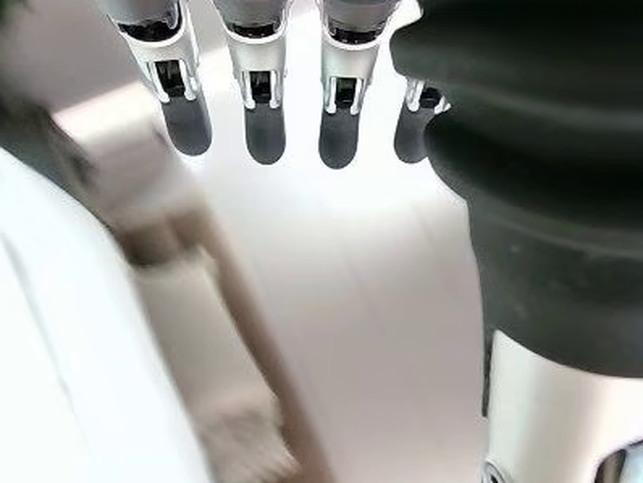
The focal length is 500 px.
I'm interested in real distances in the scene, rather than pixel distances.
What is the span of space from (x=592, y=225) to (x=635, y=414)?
0.034m

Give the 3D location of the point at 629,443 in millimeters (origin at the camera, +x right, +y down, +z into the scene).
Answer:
(48, 32, 81)

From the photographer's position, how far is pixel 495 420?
9.3 centimetres

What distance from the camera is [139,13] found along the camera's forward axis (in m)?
0.124

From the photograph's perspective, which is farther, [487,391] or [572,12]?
[487,391]

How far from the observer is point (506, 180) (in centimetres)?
7.1

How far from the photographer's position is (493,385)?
91 millimetres

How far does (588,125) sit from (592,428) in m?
0.048

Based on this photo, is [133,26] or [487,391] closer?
[487,391]

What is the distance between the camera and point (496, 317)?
0.275ft

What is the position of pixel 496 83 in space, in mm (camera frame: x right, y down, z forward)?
(22, -20, 66)

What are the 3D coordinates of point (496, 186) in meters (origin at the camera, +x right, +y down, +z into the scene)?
(0.024, -0.007, 0.072)

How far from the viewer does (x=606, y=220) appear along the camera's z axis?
0.210 feet

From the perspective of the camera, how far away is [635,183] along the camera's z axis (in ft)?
0.208

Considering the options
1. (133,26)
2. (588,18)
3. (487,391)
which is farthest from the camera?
(133,26)

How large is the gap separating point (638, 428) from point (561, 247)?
3.4 centimetres

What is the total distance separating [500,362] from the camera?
8.8 centimetres

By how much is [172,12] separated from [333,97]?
7.3 centimetres

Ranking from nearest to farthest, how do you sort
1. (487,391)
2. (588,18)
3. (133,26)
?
(588,18), (487,391), (133,26)

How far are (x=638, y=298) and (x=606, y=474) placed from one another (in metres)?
0.035

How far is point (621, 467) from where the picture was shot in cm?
8.3
